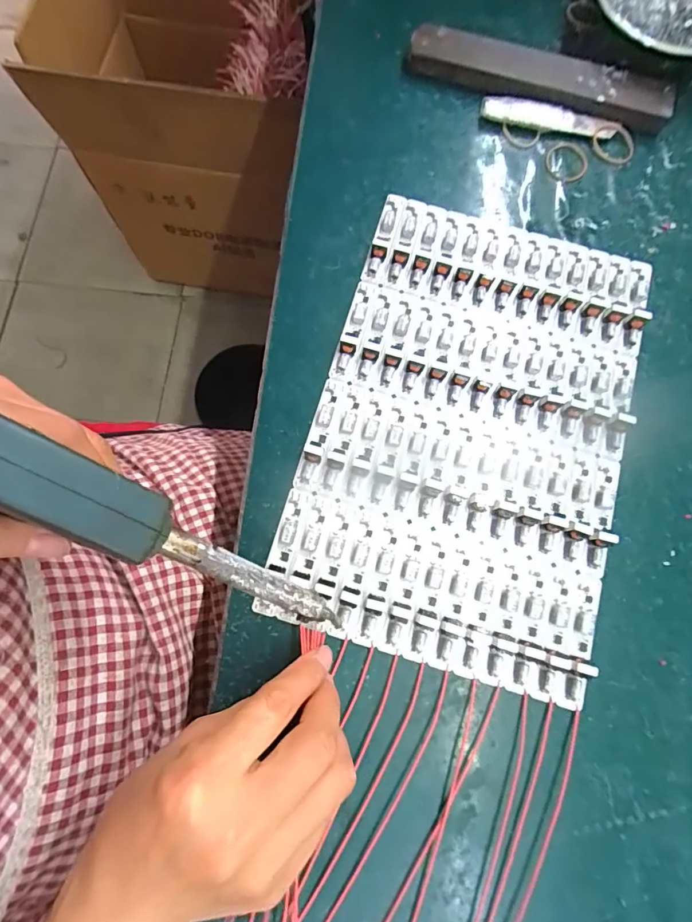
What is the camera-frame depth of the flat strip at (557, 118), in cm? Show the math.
Opposite edges: (481, 105), (615, 133)
Actual span across the line of sight ≈ 10.1 cm
Span in pixels = √((615 - 481)² + (133 - 105)²) = 137 px
Focal length ≈ 460 px
Depth = focal length · actual span / span in pixels = 460 · 10.1 / 137 = 33.9 cm
